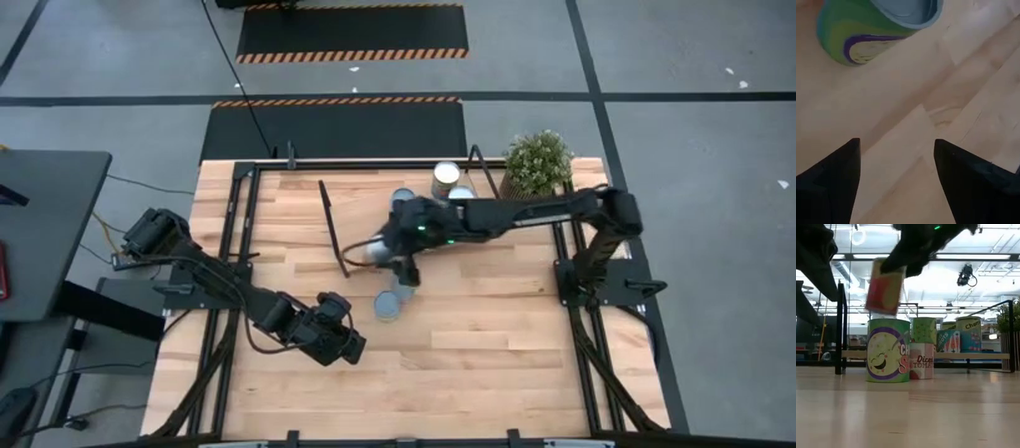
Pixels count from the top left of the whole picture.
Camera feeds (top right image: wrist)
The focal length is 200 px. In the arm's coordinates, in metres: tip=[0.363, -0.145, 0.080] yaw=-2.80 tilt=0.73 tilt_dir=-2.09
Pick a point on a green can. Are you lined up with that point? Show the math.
Green can: at (869, 25)
Going straight down, the gripper lands at: (842, 143)
Error right in the picture ≈ -0.013 m (measured parallel to the ground, though from here the point appears right of the landing spot)
Error up in the picture ≈ 0.073 m
Picture right, in the arm's axes = (cos(yaw), sin(yaw)) = (cos(-2.80), sin(-2.80)) = (-0.942, -0.335)
Picture up, in the arm's axes = (-sin(yaw), cos(yaw)) = (0.335, -0.942)
Move = error right × picture right + error up × picture up = -0.013 × (-0.942, -0.335) + 0.073 × (0.335, -0.942) = (0.037, -0.064) m
Goal = tip + move = (0.363, -0.145) + (0.037, -0.064) = (0.400, -0.209) m
Distance to move = √(0.037² + (-0.064)²) = 0.074 m
Lined up (within 0.02 m)? 0.074 ≥ 0.02, so no
